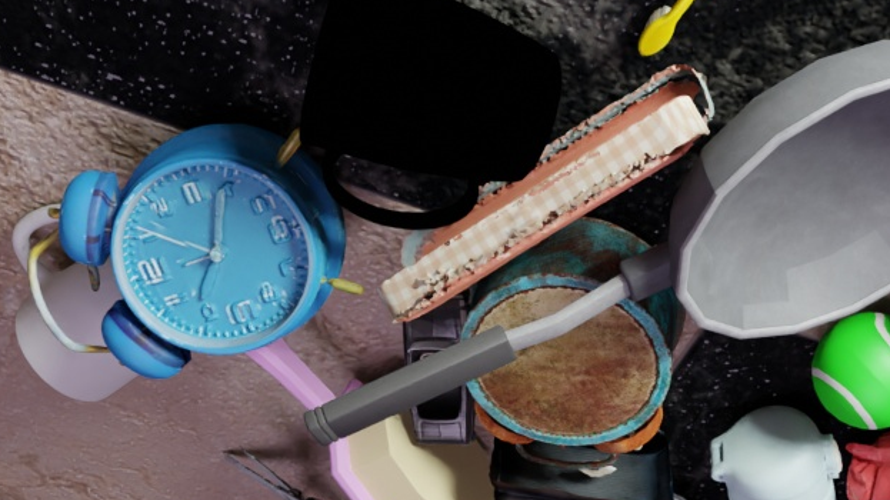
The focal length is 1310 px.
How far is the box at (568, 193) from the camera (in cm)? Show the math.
Edge pixels: (386, 303), (710, 91)
True size ~ 18.7 cm
Apparent size = sqrt((710 - 386)**2 + (303 - 91)**2) = 387 px
Distance = focal length * true size / apparent size = 1310 * 18.7 / 387 = 63.3 cm
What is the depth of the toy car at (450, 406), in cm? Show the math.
Edge pixels: (450, 299), (458, 444)
True size ~ 8.4 cm
Apparent size = sqrt((458 - 450)**2 + (444 - 299)**2) = 145 px
Distance = focal length * true size / apparent size = 1310 * 8.4 / 145 = 75.9 cm
